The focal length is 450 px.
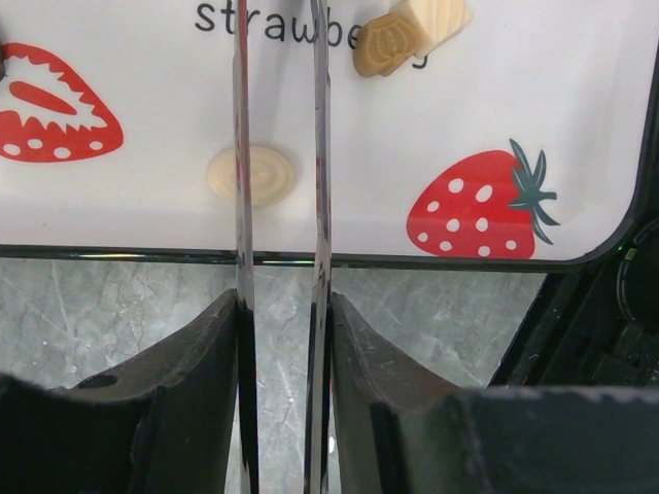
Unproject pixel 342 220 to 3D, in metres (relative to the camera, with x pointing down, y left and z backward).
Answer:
(-0.013, -0.006, -0.214)

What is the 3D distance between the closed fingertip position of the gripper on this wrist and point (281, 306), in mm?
71

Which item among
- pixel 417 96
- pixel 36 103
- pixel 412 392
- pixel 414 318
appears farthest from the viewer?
pixel 414 318

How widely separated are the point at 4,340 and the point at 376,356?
184 mm

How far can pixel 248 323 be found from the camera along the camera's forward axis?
12.7 cm

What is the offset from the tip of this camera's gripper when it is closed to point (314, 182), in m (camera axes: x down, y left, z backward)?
(-0.048, -0.007, -0.060)

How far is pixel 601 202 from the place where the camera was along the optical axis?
245mm

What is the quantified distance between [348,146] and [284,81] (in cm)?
4.1

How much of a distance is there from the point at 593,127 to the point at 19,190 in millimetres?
278

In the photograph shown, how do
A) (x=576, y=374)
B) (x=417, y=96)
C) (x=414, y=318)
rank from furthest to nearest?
(x=576, y=374)
(x=414, y=318)
(x=417, y=96)

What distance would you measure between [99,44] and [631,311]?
0.962 ft

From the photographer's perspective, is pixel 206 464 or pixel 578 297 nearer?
pixel 206 464

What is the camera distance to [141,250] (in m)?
0.18

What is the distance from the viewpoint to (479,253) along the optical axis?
225mm

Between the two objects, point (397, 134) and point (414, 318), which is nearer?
point (397, 134)

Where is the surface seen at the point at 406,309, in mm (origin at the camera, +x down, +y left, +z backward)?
(33, -40, -236)

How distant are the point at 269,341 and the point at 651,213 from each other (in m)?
0.22

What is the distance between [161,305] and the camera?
20.4cm

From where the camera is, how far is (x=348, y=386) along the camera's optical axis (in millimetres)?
74

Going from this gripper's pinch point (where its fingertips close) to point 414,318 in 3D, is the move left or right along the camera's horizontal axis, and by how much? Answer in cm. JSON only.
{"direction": "right", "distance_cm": 5.9}

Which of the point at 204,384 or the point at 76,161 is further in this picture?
the point at 76,161

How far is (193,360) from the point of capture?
85 millimetres

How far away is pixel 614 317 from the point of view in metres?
0.26

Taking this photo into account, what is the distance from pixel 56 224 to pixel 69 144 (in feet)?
0.11

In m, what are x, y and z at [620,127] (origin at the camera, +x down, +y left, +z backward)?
(-0.063, -0.152, -0.240)

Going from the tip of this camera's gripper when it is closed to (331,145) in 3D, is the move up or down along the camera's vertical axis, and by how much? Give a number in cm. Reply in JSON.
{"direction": "up", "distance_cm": 6.6}

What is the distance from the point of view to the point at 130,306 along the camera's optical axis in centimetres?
20.0
